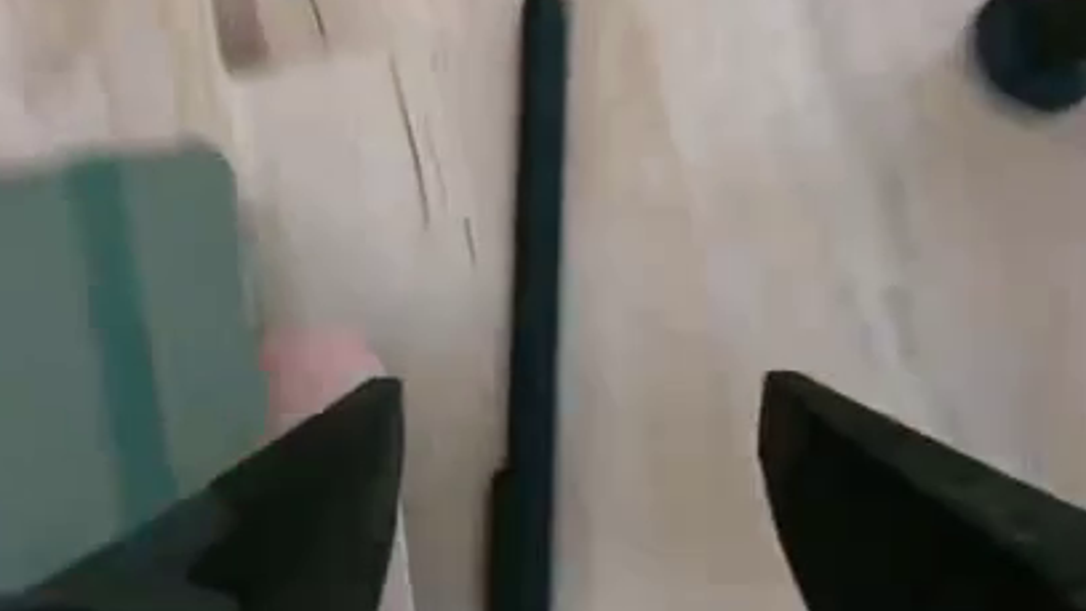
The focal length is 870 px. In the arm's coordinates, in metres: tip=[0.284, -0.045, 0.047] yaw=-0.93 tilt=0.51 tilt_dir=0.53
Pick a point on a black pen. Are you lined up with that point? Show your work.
Black pen: pixel (529, 308)
Spot straight below the gripper: (532, 401)
Error right in the picture ≈ 0.000 m
Error up in the picture ≈ 0.018 m
Picture right, in the arm's axes = (cos(yaw), sin(yaw)) = (cos(-0.93), sin(-0.93)) = (0.598, -0.802)
Picture up, in the arm's axes = (-sin(yaw), cos(yaw)) = (0.802, 0.598)
Move = error right × picture right + error up × picture up = 0.000 × (0.598, -0.802) + 0.018 × (0.802, 0.598) = (0.014, 0.011) m
Target = tip + move = (0.284, -0.045) + (0.014, 0.011) = (0.298, -0.034) m
Distance to move = √(0.014² + 0.011²) = 0.018 m
Lined up (within 0.02 m)? 0.018 < 0.02, so yes
